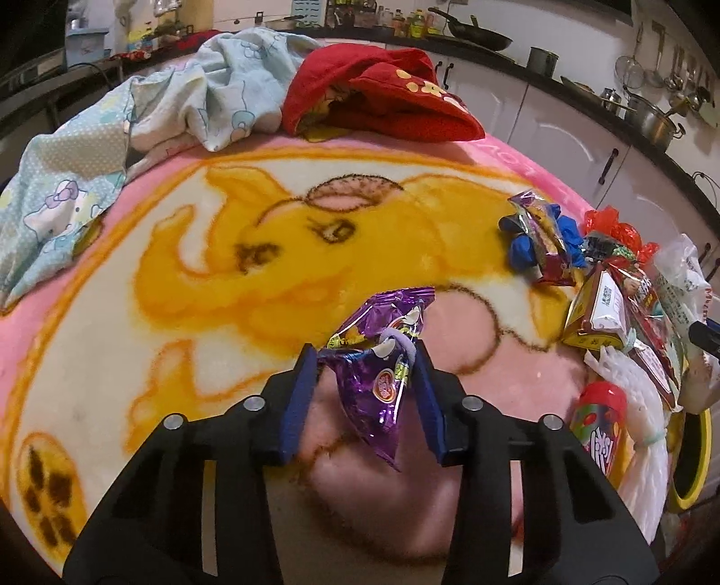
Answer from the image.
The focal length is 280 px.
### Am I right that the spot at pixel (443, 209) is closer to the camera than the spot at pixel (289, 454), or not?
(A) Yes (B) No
B

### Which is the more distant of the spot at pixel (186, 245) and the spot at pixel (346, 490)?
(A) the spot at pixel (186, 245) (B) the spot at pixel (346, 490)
A

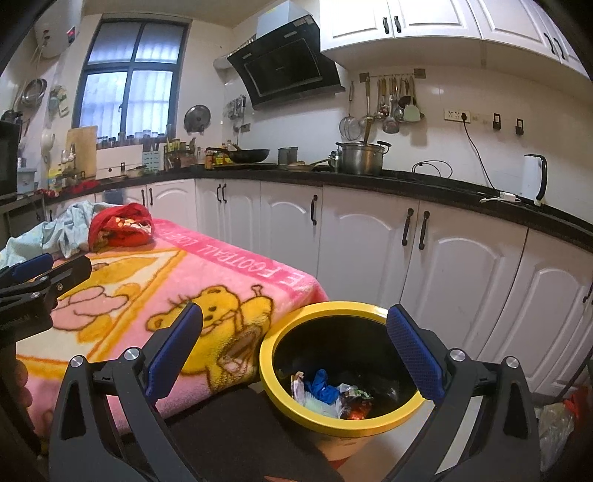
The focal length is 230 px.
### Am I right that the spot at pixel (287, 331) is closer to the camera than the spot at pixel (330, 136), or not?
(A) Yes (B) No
A

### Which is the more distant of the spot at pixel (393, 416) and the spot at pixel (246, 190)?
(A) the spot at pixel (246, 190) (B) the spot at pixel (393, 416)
A

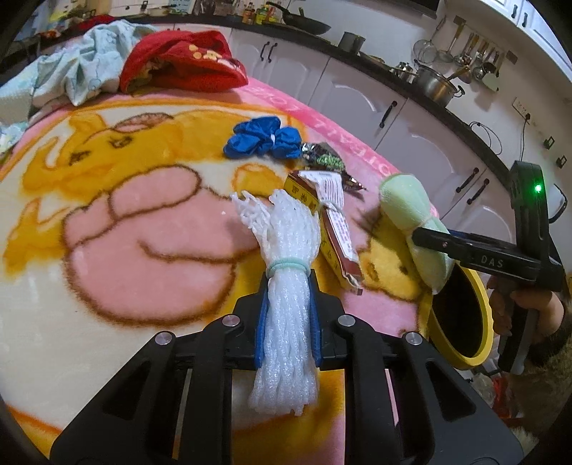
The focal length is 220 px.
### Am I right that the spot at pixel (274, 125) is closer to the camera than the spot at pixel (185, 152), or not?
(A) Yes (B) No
B

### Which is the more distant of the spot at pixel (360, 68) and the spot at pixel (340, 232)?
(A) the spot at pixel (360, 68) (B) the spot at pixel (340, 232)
A

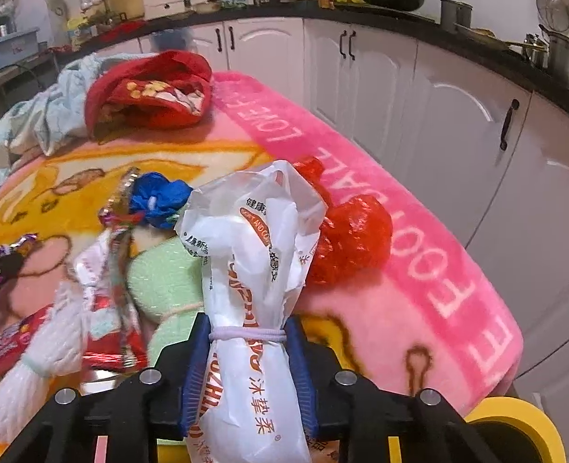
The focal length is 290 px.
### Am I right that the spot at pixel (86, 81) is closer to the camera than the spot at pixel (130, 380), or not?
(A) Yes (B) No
B

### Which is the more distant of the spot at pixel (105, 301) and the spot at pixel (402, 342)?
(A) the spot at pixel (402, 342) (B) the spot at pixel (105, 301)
A

